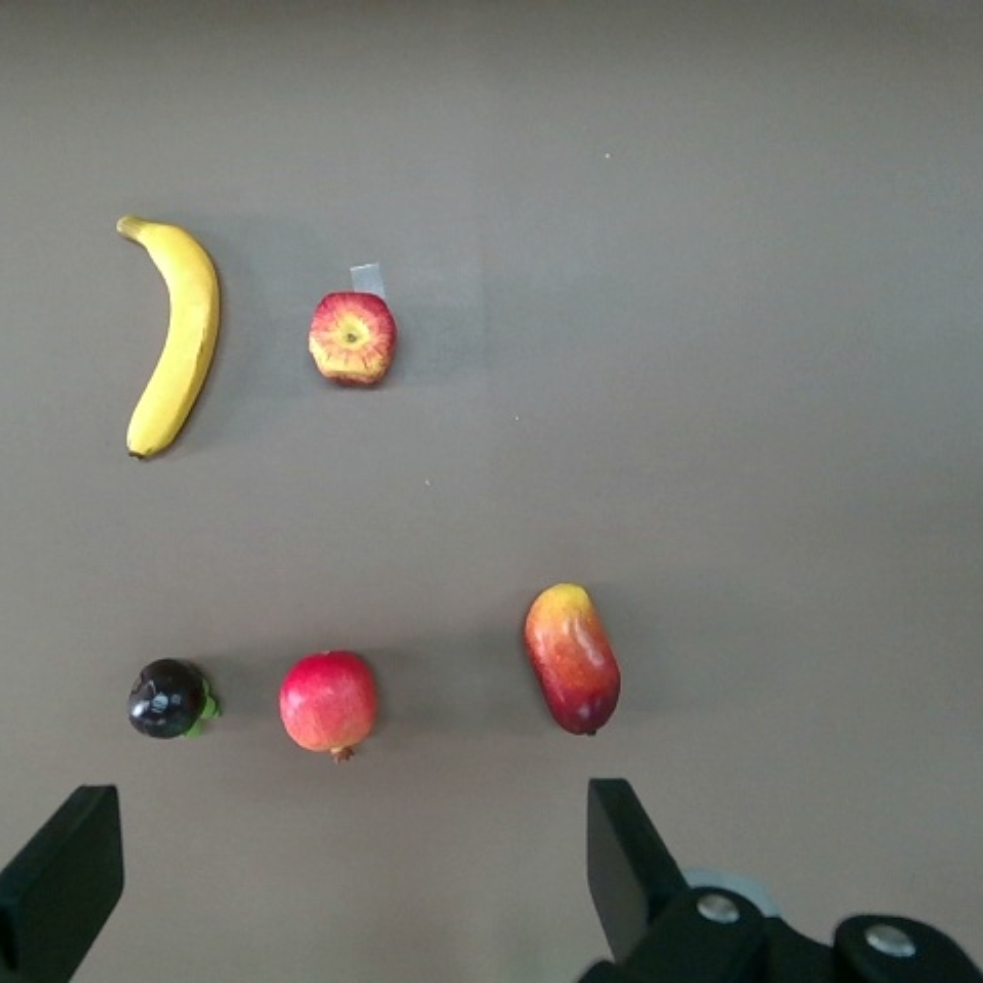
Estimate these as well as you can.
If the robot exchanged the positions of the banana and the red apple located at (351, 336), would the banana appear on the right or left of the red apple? right
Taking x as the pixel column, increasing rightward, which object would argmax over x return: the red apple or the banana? the red apple
